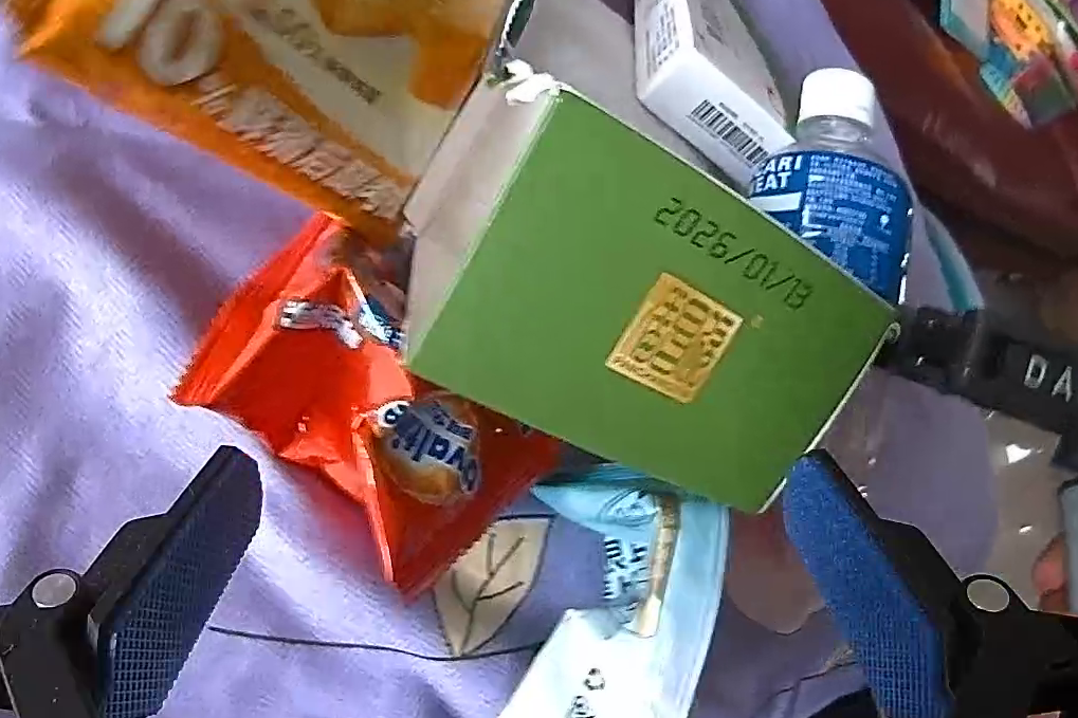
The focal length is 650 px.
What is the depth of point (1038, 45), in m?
1.12
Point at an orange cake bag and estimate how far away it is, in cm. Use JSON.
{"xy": [262, 13], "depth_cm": 12.2}
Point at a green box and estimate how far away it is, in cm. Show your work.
Pixel: (643, 311)
Edges: (544, 429), (705, 176)
Size in the image = √((705 − 544)² + (429 − 176)²) = 300 px
Real size ≈ 5.9 cm
Distance = focal length × real size ÷ size in the image = 650 × 5.9 ÷ 300 = 12.8 cm
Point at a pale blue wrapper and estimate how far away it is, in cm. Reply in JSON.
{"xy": [623, 660], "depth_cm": 13.2}
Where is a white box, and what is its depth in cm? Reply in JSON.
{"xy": [697, 44], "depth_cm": 21.7}
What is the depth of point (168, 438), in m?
0.14
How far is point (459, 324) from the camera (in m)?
0.12
